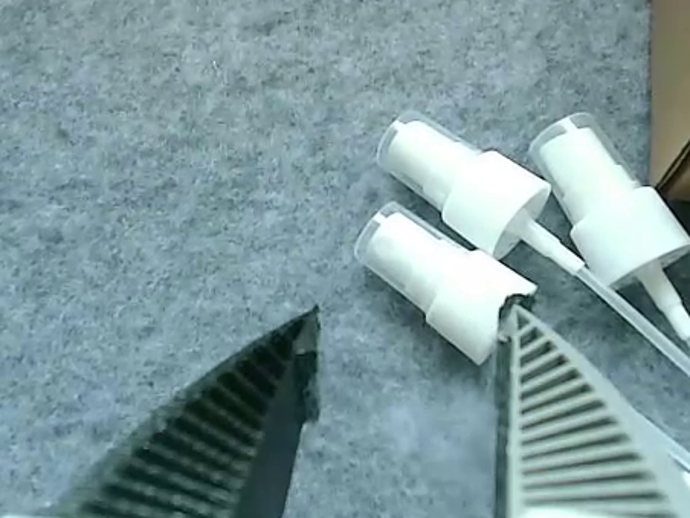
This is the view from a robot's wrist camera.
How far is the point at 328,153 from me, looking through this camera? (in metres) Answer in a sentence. Looking through the camera, the point at 328,153 is about 0.19 metres away.
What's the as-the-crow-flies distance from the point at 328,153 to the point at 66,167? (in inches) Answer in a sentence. As the crow flies, the point at 328,153 to the point at 66,167 is 3 inches.
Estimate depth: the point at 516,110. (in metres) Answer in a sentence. The point at 516,110 is at a depth of 0.19 metres.
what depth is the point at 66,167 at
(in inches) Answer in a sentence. The z-distance from the camera to the point at 66,167 is 8 inches.
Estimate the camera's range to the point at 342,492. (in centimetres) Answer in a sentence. The distance between the lens and the point at 342,492 is 17 centimetres.
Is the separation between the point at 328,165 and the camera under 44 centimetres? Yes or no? yes
